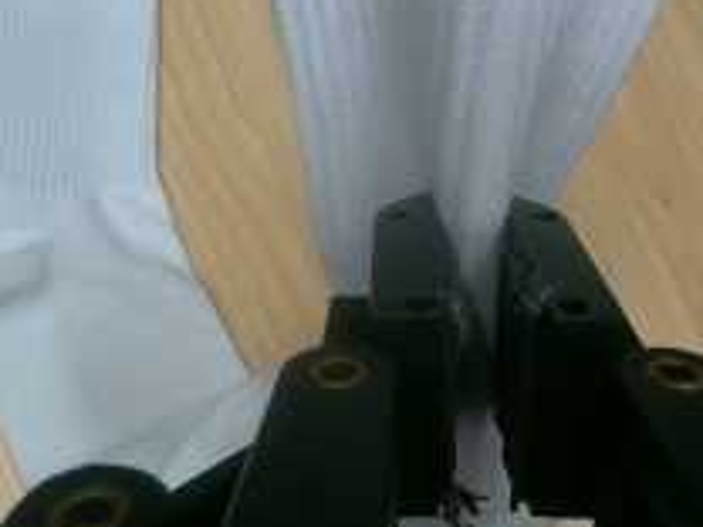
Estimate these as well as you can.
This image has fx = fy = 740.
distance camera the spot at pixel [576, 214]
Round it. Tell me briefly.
Maybe 30 centimeters.
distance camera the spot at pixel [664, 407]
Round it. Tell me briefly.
Maybe 7 centimeters.
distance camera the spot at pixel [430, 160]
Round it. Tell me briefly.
Maybe 11 centimeters.
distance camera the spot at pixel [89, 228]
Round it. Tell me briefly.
Maybe 26 centimeters.
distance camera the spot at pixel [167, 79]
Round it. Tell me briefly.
Maybe 28 centimeters.
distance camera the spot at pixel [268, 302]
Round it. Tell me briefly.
Maybe 28 centimeters.
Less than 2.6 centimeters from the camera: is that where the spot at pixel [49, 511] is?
No
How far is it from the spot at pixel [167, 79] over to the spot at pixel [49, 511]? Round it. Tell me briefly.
~24 centimeters
